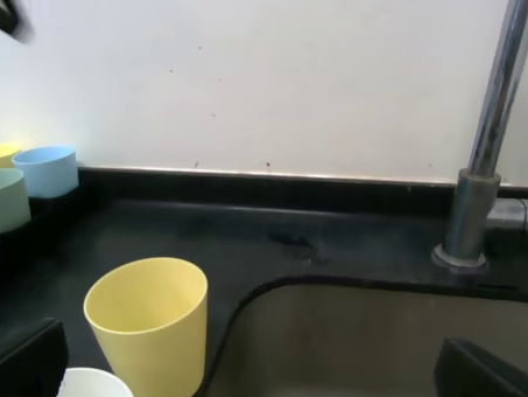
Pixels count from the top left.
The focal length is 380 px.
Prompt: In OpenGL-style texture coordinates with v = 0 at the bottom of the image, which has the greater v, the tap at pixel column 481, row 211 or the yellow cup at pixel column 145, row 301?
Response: the tap

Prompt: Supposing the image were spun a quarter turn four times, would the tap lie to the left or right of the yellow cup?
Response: right

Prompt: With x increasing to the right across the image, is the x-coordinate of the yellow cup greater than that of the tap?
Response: no

